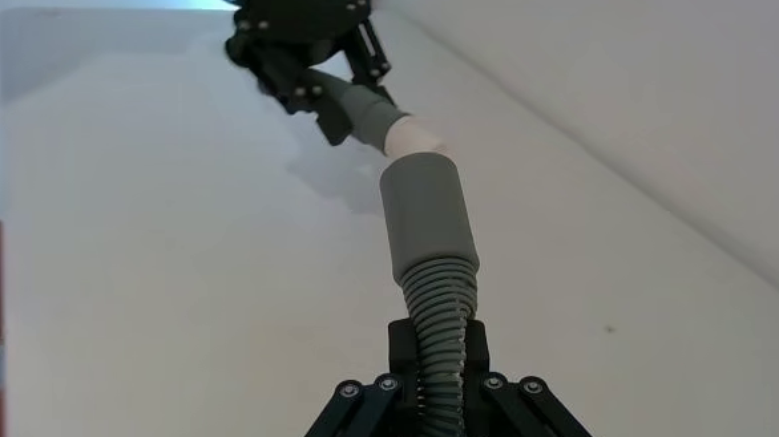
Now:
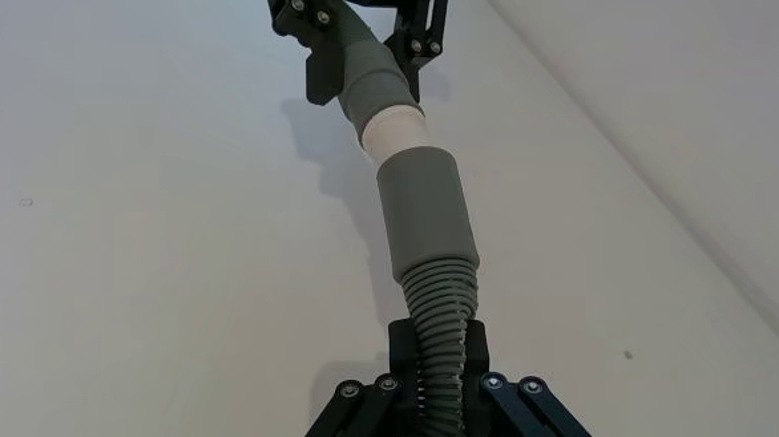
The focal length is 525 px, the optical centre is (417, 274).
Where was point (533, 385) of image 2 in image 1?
on the gripper
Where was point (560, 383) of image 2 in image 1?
[541, 373]
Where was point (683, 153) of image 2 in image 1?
[631, 141]
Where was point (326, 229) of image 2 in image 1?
[305, 284]
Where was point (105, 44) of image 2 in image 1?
[98, 175]
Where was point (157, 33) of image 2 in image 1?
[139, 155]
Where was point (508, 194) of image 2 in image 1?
[471, 217]
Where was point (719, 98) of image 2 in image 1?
[647, 86]
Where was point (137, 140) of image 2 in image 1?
[135, 247]
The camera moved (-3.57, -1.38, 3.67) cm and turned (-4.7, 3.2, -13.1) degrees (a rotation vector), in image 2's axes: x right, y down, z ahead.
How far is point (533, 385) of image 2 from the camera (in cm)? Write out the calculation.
Same point in image 1: it moves with the camera, so can't triangulate
Estimated depth ~ 15.2 cm
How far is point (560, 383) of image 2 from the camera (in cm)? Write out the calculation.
Same point in image 1: (541, 373)
Lens distortion: small
With the camera's turn undone = (541, 373) rotated by (4.7, -3.2, 13.1) degrees = (489, 350)
Disparity in x = 489 - 560 = -71 px
Pixels from centre = 489 - 417 = 72 px
Depth = (focal length * move right - pixels from centre * move ahead) / disparity = (525 * (-3.57) - 72 * 3.67) / (-71) = (-1874.25 - 264.24) / (-71) = -2138.49 / (-71) = 30.1 cm
